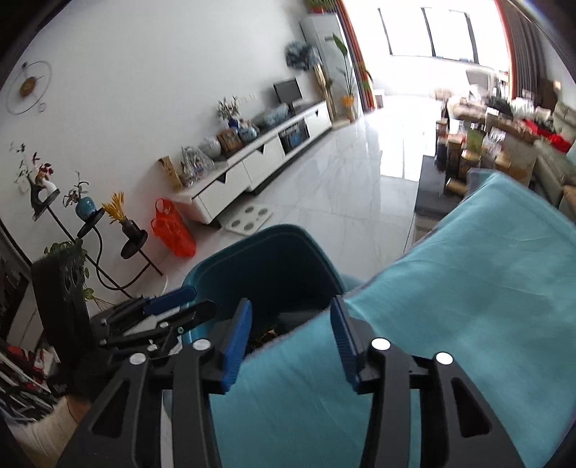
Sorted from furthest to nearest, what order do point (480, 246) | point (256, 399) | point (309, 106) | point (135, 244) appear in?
point (309, 106) > point (135, 244) > point (480, 246) > point (256, 399)

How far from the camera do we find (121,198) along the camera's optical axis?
3.618ft

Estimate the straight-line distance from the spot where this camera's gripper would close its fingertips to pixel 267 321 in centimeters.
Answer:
26.7

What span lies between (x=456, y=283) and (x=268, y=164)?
186.8 centimetres

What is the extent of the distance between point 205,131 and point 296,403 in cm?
195.6

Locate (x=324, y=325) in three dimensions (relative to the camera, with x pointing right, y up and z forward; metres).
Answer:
(0.025, -0.055, 0.154)

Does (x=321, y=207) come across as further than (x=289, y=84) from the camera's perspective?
No

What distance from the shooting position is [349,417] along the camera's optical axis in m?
0.096

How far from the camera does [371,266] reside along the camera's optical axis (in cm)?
103.8

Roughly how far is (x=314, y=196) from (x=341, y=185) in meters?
0.230

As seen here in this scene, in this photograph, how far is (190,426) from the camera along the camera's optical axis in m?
0.039

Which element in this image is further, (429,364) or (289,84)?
(289,84)

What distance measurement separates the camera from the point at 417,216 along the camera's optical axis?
0.633m

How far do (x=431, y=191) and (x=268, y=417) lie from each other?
2.940 ft

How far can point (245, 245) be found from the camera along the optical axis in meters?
0.325

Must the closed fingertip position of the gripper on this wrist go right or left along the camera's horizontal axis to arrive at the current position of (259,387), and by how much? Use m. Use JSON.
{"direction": "left", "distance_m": 0.021}

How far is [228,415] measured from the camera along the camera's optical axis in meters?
0.113

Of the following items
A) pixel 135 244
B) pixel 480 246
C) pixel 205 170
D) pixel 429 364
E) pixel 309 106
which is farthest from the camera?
pixel 309 106

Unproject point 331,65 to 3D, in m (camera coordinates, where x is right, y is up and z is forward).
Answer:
(0.555, 2.494, 2.187)

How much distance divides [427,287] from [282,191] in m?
1.685

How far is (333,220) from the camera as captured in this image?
135.1 cm

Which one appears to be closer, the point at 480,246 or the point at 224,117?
the point at 480,246

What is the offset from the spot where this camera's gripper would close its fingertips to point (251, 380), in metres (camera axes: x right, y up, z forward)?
(-0.028, -0.053, 0.001)

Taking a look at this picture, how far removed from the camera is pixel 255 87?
1812 mm

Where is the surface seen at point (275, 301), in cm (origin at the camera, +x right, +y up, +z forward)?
(-2.4, -9.0, 37.7)

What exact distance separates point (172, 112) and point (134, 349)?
1.820 m

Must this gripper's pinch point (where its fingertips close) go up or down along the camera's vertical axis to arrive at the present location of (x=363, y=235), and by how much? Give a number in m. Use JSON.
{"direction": "up", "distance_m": 0.111}
